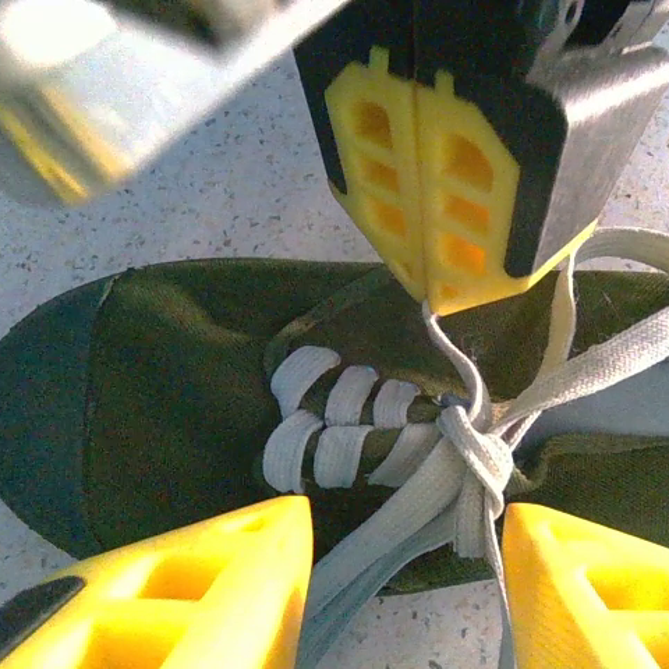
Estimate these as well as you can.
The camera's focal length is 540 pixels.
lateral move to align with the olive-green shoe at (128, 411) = left by 0.080m
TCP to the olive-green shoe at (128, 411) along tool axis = 0.058m
